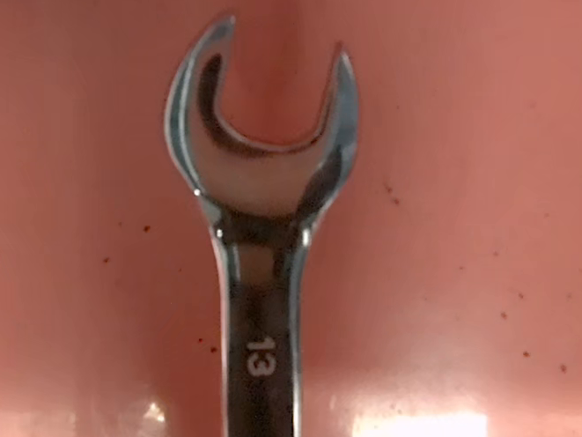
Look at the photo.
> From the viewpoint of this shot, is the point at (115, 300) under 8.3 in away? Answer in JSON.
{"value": true}
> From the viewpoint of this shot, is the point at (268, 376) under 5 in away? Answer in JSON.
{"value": true}
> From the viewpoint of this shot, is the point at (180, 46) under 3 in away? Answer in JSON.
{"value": false}
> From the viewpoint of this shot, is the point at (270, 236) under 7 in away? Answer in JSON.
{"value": true}
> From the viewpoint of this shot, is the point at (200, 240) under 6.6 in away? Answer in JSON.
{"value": true}
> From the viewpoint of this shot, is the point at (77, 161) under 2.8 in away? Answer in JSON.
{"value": false}
